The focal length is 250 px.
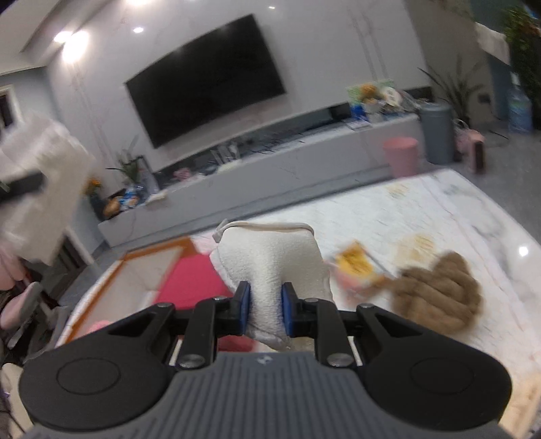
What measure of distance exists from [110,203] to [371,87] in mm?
2484

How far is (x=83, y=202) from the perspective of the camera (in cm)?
220.7

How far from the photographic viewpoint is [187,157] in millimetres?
2048

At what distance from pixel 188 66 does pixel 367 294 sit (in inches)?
75.42

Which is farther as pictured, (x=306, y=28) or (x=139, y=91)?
(x=139, y=91)

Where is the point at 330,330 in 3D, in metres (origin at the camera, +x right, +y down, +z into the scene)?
(0.020, 0.032, 0.073)

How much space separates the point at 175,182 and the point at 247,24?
4.822ft

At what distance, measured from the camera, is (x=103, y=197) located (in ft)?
7.670

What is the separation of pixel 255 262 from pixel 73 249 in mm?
2793

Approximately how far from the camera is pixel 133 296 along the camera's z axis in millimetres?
540

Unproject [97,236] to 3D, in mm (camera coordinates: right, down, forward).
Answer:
(-1863, 84, 2342)

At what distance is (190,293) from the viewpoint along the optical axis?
31.9 cm

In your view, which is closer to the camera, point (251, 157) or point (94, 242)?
point (251, 157)

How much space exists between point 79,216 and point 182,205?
129.6cm

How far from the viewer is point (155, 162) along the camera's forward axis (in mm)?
2082

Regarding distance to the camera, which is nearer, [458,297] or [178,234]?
[458,297]

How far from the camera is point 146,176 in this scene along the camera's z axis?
2117 mm

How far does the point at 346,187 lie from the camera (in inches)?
62.96

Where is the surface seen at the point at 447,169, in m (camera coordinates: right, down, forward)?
(1.186, -0.393, 1.337)

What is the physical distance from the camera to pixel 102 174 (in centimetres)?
219.3

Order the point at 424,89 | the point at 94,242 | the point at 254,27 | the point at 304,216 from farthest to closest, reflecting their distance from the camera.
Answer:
1. the point at 94,242
2. the point at 424,89
3. the point at 254,27
4. the point at 304,216

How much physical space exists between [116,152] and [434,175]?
8.138 feet

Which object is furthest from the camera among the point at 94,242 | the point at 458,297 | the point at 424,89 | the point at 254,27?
the point at 94,242
